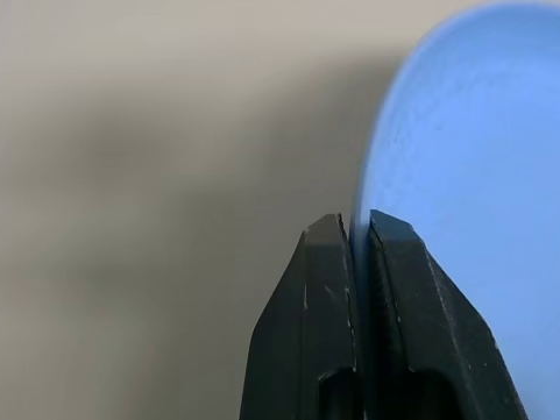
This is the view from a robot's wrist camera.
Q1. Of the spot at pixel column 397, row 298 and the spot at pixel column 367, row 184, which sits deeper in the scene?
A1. The spot at pixel column 367, row 184.

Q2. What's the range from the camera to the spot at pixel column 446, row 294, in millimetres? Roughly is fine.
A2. About 69 mm.

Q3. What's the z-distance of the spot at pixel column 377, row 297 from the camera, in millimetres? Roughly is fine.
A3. About 74 mm.

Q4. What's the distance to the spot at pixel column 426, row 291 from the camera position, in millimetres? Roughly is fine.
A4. About 69 mm.

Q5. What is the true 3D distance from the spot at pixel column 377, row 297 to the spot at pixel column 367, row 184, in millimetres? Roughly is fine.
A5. About 32 mm.

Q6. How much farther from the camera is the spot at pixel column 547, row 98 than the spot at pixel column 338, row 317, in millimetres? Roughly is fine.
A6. About 88 mm.

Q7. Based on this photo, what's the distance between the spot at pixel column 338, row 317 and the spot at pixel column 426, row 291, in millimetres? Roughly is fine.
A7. About 15 mm.

